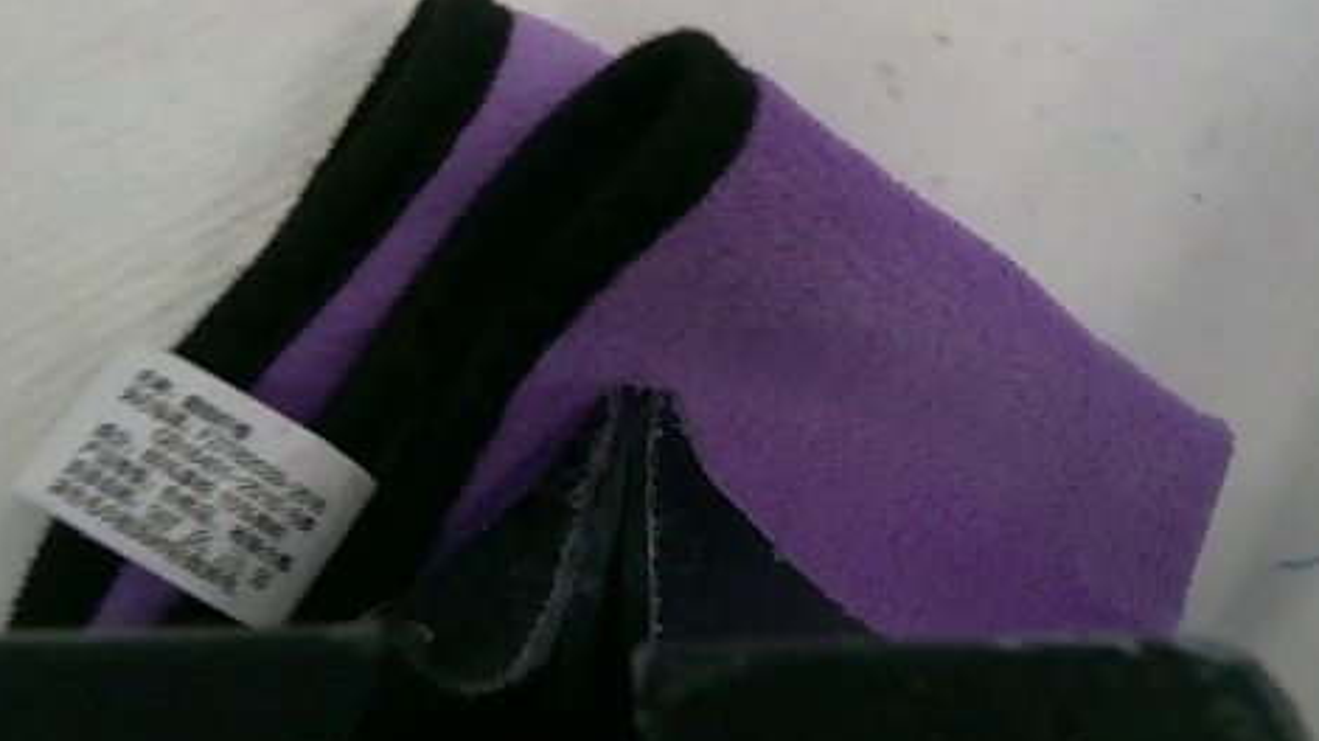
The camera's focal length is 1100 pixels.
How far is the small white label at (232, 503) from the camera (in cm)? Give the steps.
Actual size: about 3.3 cm
Edges: (71, 409), (328, 559)
Size in pixels = sqrt((328 - 71)^2 + (559 - 409)^2) = 298 px
Depth = focal length * actual size / size in pixels = 1100 * 3.3 / 298 = 12.2 cm
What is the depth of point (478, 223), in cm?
14.2
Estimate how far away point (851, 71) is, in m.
0.193
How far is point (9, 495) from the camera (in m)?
0.130
